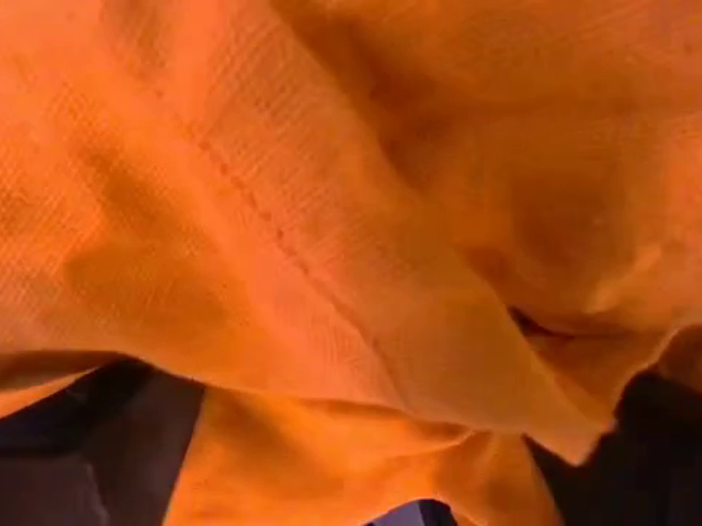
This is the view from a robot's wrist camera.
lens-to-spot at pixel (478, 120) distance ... 6cm
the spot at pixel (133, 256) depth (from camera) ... 6cm
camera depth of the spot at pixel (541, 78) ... 6cm
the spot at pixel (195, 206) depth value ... 6cm
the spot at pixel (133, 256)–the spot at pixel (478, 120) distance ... 5cm
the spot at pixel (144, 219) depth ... 6cm
